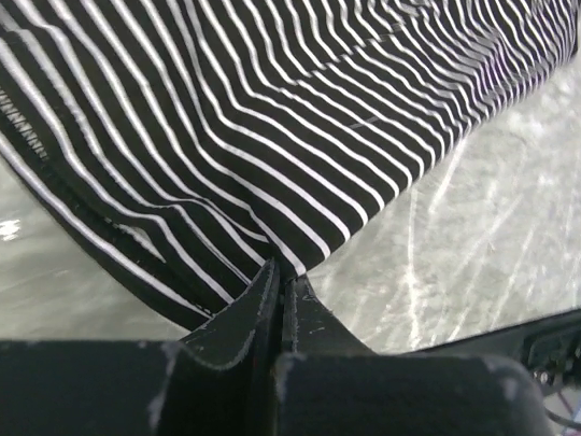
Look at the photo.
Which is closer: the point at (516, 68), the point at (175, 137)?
point at (175, 137)
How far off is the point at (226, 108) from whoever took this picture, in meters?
0.202
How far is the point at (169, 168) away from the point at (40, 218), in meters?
0.055
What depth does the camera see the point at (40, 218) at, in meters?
0.173
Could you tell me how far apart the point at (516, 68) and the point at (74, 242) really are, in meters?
0.300
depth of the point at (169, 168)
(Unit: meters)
0.192
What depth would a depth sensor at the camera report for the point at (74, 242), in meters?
0.181
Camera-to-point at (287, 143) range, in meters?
0.205
